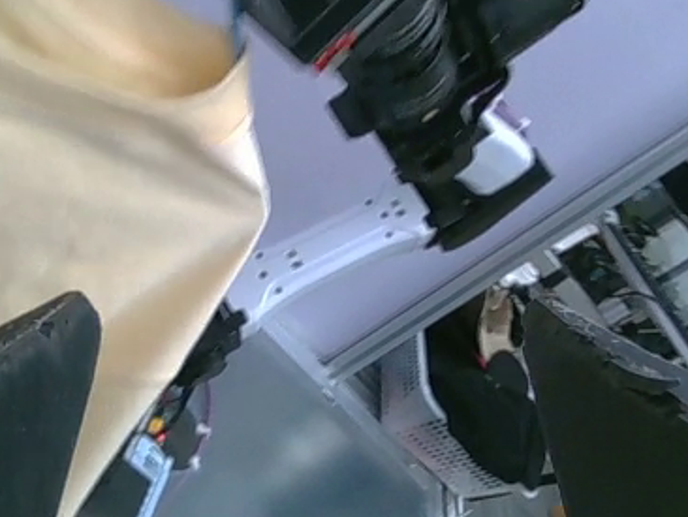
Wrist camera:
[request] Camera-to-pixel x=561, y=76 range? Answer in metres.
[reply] 0.814 meters
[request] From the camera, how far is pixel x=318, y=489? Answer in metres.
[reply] 0.846 meters
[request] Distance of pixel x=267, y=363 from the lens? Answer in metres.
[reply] 0.909 meters
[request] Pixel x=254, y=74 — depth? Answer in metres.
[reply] 0.837 meters
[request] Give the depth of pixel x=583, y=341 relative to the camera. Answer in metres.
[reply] 0.119 meters
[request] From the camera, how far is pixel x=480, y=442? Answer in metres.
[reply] 1.014 meters
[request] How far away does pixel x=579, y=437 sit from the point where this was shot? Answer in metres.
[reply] 0.121 meters
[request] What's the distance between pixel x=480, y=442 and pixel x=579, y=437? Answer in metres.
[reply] 0.932 meters
